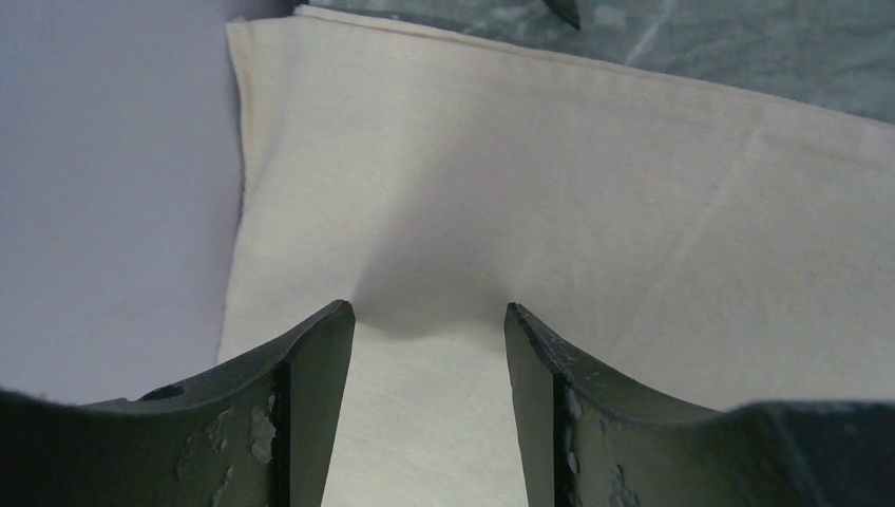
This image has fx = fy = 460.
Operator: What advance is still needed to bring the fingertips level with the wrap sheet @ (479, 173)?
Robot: 3.4 cm.
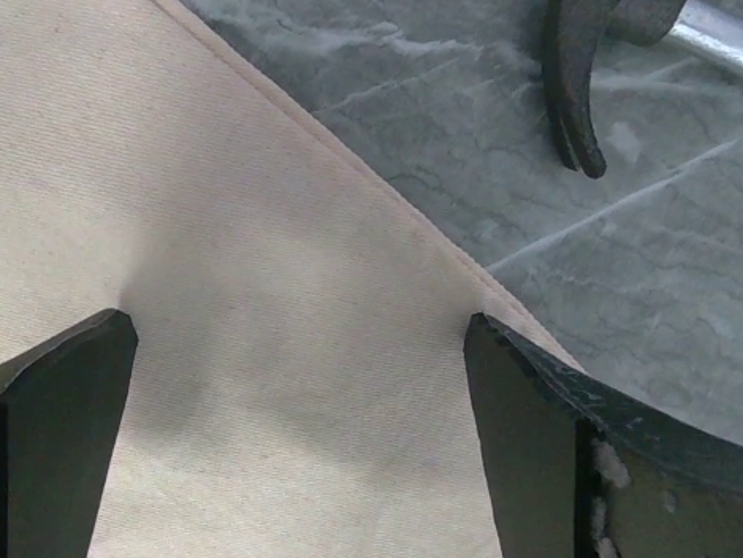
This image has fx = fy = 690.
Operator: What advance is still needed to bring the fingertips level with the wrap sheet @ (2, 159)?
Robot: 2.3 cm.
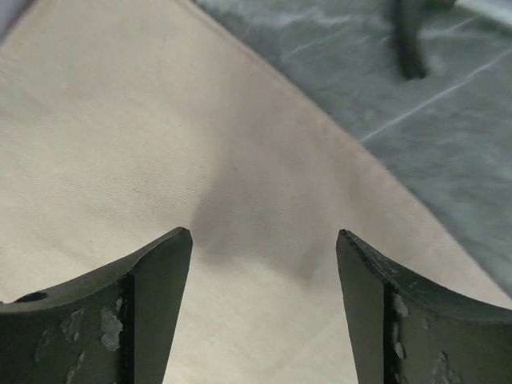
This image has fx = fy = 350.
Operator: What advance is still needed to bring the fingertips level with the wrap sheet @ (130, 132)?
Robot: 3.5 cm.
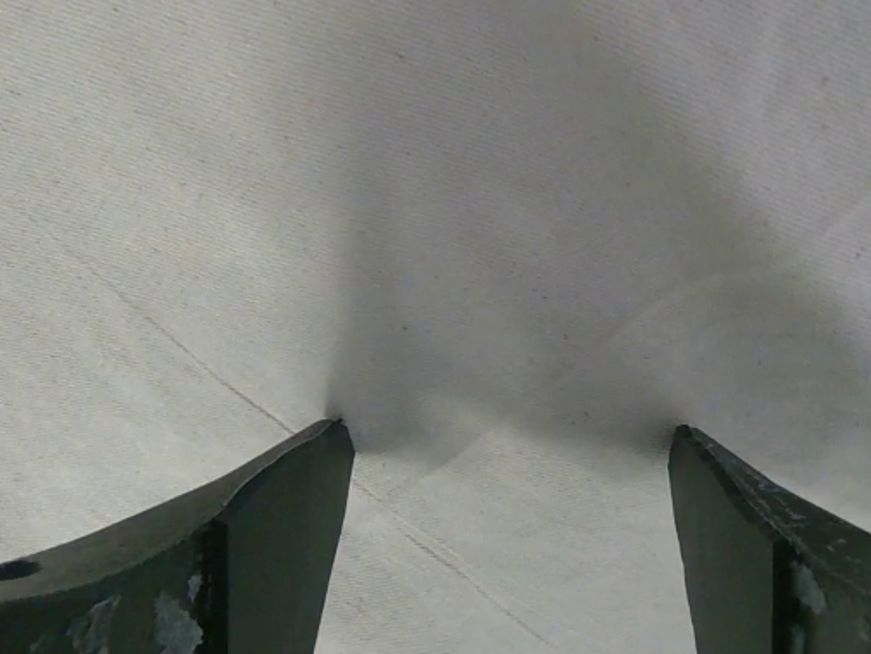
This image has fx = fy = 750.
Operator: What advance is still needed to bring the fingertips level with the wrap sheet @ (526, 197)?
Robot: 1.9 cm.
